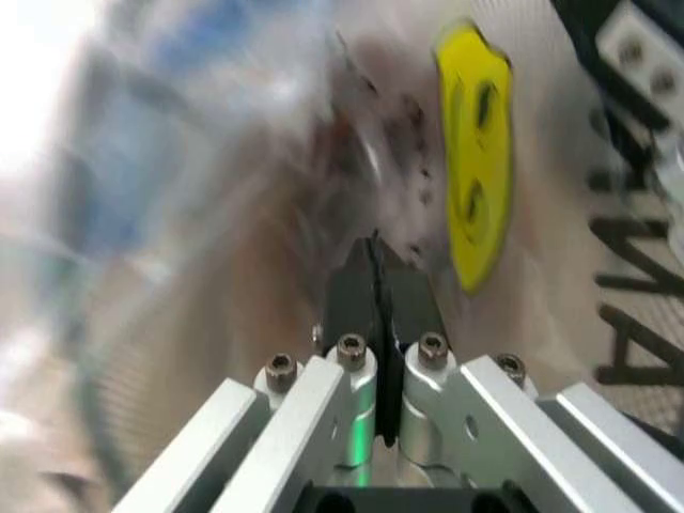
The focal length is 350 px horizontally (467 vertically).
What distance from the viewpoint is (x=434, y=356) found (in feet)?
0.291

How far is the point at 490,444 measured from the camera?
69 millimetres
